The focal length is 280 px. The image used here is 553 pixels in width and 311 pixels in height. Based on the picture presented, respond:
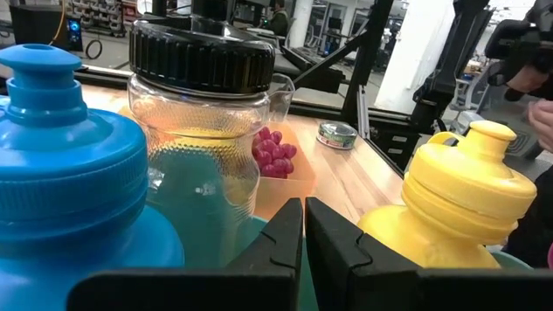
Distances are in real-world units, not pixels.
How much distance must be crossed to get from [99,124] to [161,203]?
66 mm

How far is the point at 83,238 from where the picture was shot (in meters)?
0.079

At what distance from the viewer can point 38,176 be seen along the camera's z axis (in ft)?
0.221

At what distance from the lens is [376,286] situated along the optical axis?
0.049 meters

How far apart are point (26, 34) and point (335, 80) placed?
15.164 feet

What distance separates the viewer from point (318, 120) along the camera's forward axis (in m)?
0.771

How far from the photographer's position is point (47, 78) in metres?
0.071

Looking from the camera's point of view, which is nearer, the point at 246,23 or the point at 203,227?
the point at 203,227

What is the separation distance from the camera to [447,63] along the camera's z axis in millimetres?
765

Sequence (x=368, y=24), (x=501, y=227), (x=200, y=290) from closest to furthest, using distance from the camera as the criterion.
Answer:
(x=200, y=290) → (x=501, y=227) → (x=368, y=24)

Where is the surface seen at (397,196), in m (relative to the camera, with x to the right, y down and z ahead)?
(0.200, 0.069, 0.467)

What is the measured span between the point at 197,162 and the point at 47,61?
0.075 m

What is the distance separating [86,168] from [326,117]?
75.5cm

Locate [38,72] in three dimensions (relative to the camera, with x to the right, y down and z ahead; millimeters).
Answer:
(-59, -20, 69)

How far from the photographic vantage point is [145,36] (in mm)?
114

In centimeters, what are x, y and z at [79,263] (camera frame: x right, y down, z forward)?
(-5.8, 3.2, 8.3)

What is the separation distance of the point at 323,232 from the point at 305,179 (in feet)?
0.902

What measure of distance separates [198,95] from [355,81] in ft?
2.352

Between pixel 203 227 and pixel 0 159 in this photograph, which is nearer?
pixel 0 159

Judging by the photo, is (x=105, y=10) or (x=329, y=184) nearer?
(x=329, y=184)

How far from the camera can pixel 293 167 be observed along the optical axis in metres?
0.393

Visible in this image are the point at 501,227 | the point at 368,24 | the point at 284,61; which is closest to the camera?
the point at 501,227

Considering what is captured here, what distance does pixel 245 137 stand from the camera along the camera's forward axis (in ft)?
0.481
